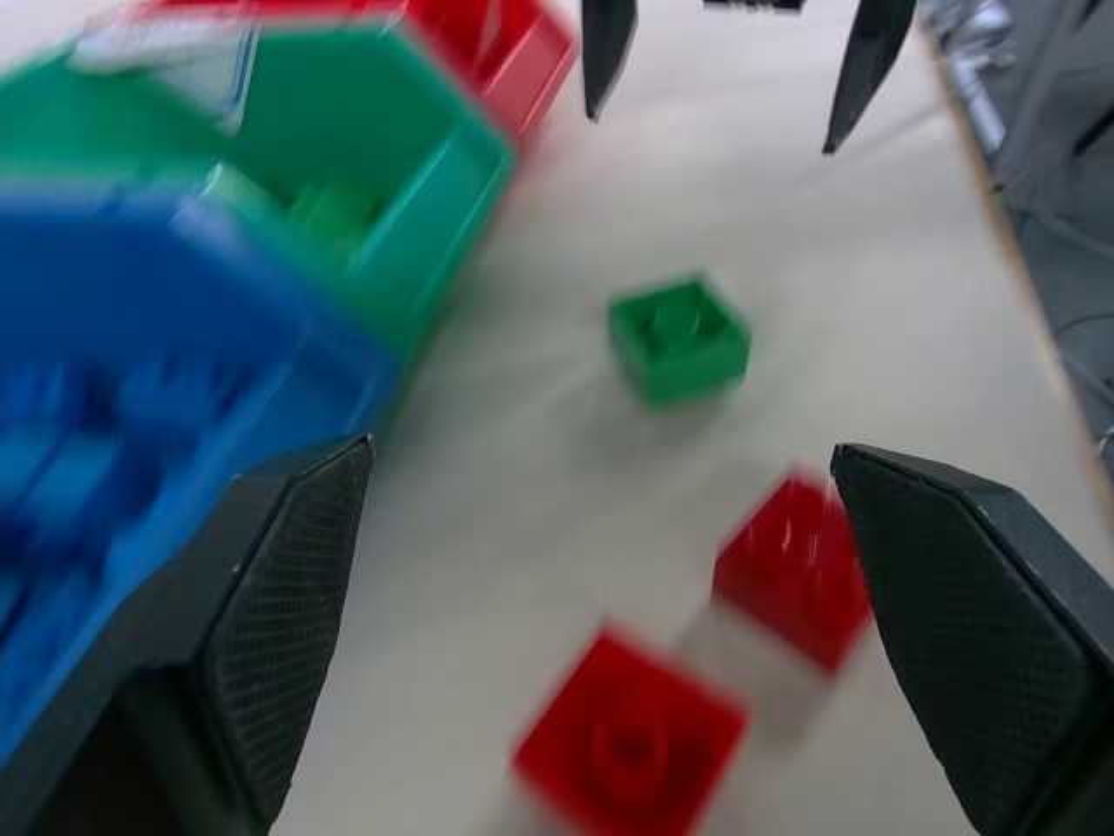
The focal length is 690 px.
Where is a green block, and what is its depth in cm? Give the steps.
Position in the image: (679, 337)
Endpoints: (664, 285), (699, 400)
Apparent size = √((699 − 664)² + (400 − 285)²) = 120 px
Physical size ≈ 3.6 cm
Distance = focal length × physical size ÷ apparent size = 690 × 3.6 ÷ 120 = 20.7 cm
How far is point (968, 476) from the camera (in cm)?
7.9
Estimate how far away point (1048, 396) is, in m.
0.200
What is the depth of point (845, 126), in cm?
21.8
